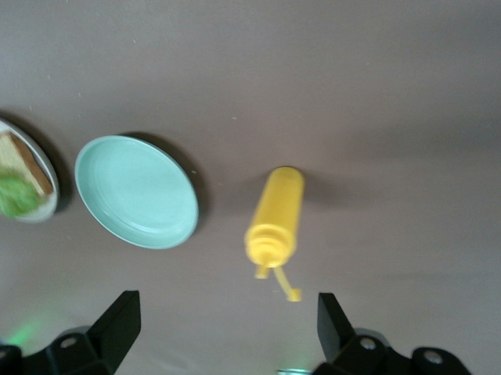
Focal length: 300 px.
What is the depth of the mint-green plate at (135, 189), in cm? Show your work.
Actual size ≈ 20.2 cm
Edge pixels: (88, 142), (185, 240)
Size in pixels = √((185 - 88)² + (240 - 142)²) = 138 px
Depth = focal length · actual size / size in pixels = 300 · 20.2 / 138 = 43.9 cm
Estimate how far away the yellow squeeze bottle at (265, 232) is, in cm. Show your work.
Actual size ≈ 5.0 cm
Edge pixels: (247, 232), (296, 234)
Size in pixels = √((296 - 247)² + (234 - 232)²) = 49 px
Depth = focal length · actual size / size in pixels = 300 · 5.0 / 49 = 30.6 cm
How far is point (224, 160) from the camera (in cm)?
42.4
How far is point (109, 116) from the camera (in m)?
0.428
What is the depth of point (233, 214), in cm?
46.9
